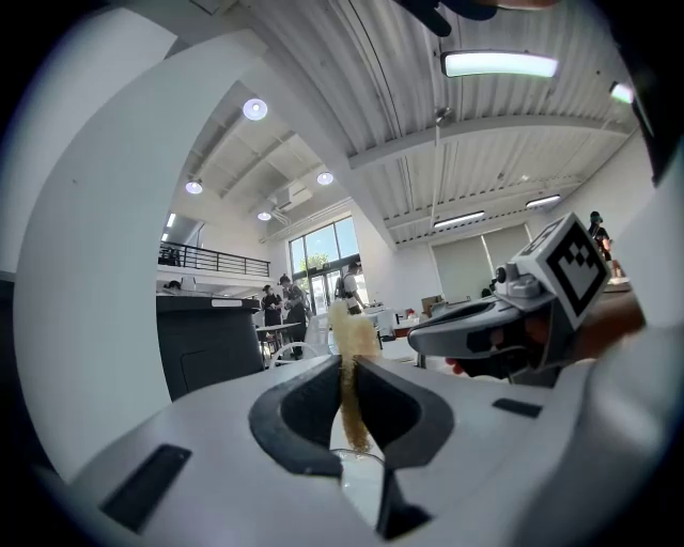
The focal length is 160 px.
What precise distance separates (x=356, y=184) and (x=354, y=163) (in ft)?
0.895

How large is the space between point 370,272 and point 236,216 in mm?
5878

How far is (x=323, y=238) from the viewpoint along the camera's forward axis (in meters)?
6.484

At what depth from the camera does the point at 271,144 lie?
11.969 feet

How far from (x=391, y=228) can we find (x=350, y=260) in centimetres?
248.9

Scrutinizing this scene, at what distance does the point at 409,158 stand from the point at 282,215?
586.2 centimetres

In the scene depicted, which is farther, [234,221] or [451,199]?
[234,221]

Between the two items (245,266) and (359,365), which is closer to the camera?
(359,365)

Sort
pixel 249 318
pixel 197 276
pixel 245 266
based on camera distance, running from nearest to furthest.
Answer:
pixel 249 318 → pixel 197 276 → pixel 245 266

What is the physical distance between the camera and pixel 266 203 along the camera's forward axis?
5.757 m

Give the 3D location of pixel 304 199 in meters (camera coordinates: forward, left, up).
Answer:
(5.799, 1.561, 2.856)

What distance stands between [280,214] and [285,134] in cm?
342.4

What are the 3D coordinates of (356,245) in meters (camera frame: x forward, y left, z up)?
(5.825, -0.448, 1.012)

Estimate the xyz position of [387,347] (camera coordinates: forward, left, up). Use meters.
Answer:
(1.407, -0.408, -0.714)

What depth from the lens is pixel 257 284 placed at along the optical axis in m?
6.568

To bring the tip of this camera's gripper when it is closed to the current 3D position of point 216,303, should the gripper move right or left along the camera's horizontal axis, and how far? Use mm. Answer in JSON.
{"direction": "left", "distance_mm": 406}

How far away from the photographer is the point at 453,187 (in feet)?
8.073

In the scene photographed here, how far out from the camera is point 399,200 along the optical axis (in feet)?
9.374

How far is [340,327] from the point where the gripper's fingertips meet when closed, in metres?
0.021

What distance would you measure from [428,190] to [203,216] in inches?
264.36

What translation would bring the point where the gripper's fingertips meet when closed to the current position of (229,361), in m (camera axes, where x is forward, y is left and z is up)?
(0.344, 0.417, -0.264)

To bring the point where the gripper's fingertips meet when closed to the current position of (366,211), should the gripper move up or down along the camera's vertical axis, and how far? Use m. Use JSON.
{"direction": "up", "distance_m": 1.117}

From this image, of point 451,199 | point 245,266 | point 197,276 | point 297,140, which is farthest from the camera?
point 245,266

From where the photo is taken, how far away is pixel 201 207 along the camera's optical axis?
4.229 m

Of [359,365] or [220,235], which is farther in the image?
[220,235]

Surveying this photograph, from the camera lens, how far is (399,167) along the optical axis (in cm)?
197.6

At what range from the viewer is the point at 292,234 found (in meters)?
7.092
